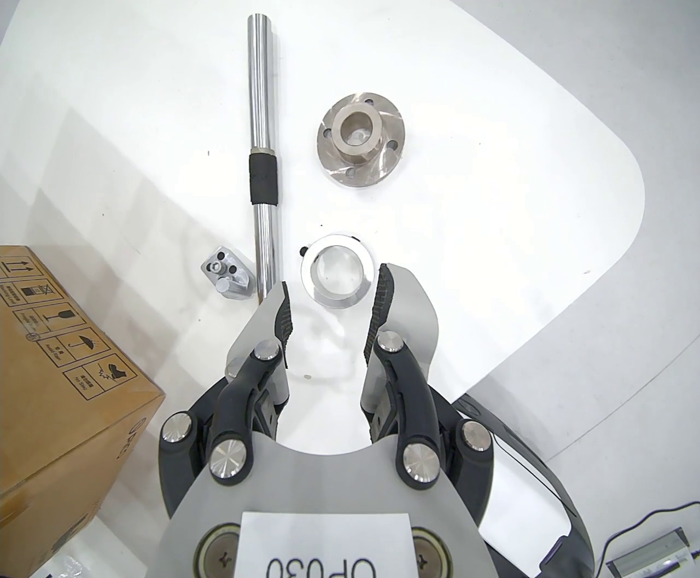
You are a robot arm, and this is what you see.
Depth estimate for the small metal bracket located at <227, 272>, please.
7.6 inches
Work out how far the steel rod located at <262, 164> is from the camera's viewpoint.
6.7 inches
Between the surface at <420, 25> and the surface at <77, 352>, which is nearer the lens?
The surface at <420, 25>
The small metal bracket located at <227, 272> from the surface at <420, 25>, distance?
8.3 inches
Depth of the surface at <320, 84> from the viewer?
6.8 inches
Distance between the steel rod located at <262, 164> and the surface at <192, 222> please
3.2 inches
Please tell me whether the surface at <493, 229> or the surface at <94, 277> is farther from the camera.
The surface at <94, 277>
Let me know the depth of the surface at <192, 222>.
8.2 inches
